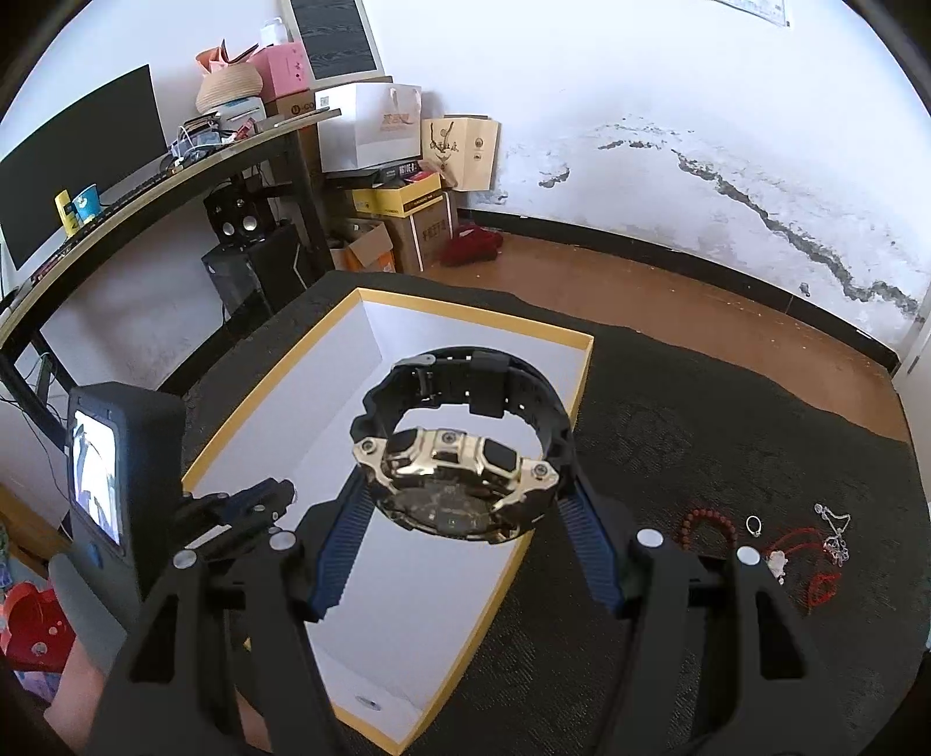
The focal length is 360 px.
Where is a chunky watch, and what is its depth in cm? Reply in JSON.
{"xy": [437, 481], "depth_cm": 8.7}
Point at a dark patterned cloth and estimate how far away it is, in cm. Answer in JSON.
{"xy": [674, 426], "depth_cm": 32.8}
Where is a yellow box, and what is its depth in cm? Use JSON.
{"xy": [395, 203], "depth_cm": 114.5}
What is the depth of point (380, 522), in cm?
28.7
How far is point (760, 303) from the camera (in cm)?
115.8
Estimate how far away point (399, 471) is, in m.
0.087
